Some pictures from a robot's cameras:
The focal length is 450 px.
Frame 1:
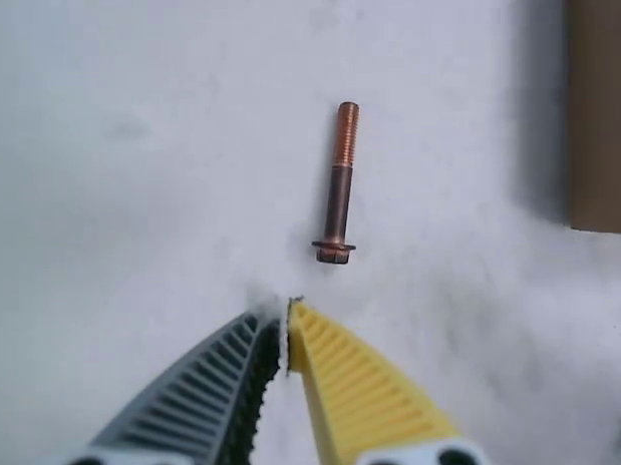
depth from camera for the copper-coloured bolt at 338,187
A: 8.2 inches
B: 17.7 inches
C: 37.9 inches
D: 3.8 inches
A: 8.2 inches

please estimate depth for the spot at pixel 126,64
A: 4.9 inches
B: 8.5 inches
B: 8.5 inches

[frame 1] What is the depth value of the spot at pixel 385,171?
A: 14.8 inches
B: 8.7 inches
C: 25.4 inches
B: 8.7 inches

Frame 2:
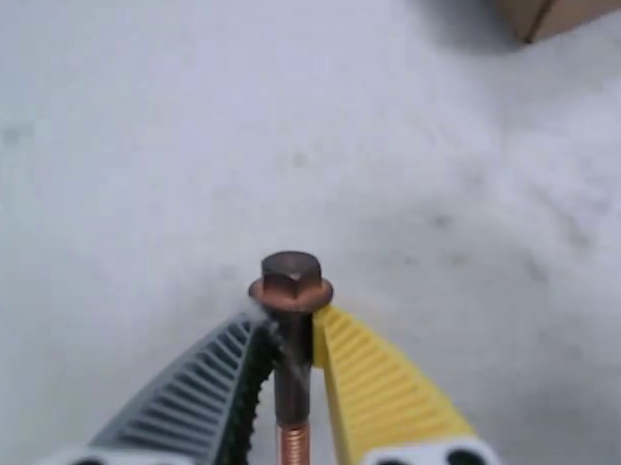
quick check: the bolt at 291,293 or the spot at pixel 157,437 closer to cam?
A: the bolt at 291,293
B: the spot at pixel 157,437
B: the spot at pixel 157,437

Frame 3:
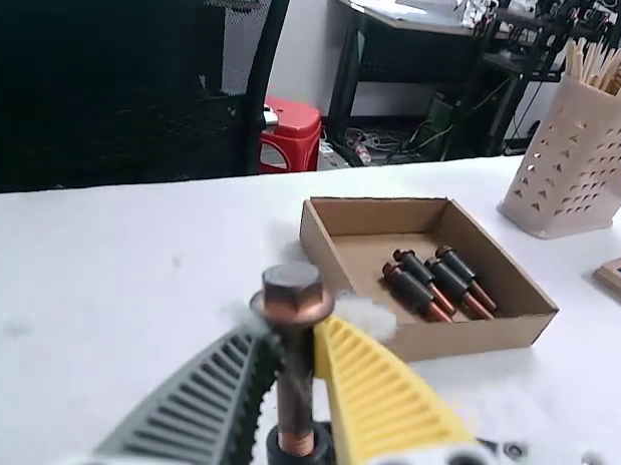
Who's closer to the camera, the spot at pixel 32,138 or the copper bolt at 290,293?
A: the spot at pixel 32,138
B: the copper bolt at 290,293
B: the copper bolt at 290,293

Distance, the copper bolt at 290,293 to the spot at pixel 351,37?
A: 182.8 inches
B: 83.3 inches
B: 83.3 inches

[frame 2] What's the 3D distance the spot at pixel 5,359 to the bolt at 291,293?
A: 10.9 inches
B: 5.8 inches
B: 5.8 inches

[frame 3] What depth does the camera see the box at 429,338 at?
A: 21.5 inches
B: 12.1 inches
B: 12.1 inches

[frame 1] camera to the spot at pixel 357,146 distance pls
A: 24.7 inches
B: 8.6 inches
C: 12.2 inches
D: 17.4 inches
B: 8.6 inches

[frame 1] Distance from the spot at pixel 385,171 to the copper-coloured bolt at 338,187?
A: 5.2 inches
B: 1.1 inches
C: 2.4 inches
B: 1.1 inches

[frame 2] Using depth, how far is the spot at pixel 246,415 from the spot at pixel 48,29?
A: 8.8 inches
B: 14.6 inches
A: 8.8 inches

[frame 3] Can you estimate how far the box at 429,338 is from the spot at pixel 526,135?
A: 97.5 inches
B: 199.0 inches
A: 97.5 inches

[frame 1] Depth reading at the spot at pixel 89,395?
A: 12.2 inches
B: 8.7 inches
B: 8.7 inches

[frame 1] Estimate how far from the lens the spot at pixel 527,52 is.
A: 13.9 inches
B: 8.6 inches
B: 8.6 inches

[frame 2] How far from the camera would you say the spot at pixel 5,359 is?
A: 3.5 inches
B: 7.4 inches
B: 7.4 inches

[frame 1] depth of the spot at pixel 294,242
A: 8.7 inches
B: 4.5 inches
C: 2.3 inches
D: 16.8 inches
A: 8.7 inches

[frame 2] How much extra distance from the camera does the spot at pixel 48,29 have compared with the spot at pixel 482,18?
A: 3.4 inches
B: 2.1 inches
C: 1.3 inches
C: 1.3 inches

